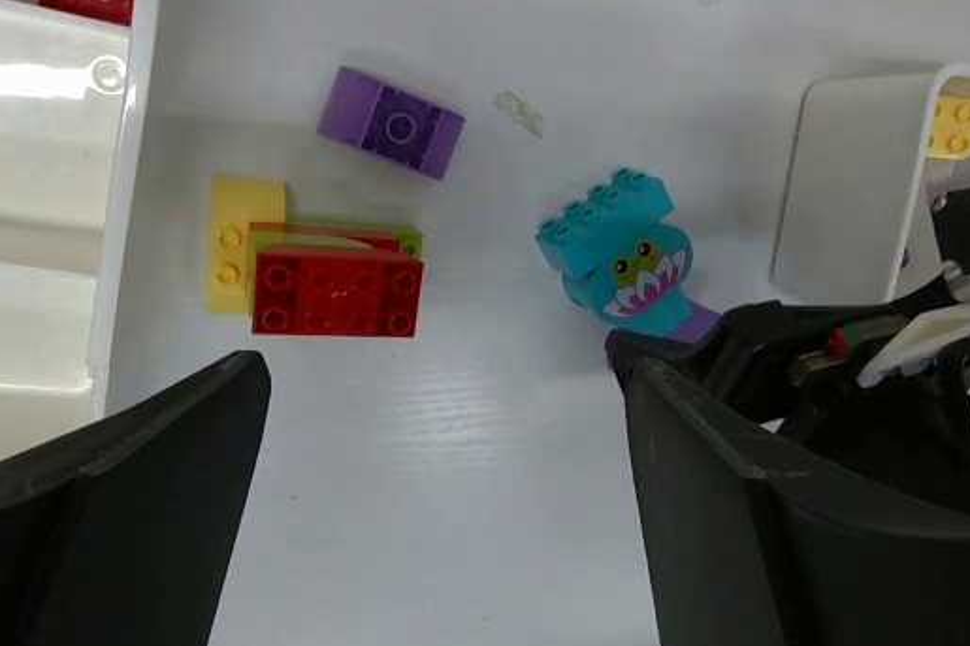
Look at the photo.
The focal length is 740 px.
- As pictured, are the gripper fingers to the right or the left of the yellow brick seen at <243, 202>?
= right
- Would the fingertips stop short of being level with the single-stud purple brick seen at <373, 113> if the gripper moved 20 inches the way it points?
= no
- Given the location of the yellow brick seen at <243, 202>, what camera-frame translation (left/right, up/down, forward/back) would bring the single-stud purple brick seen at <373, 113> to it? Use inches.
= 2 to the left; 2 down; 0 back
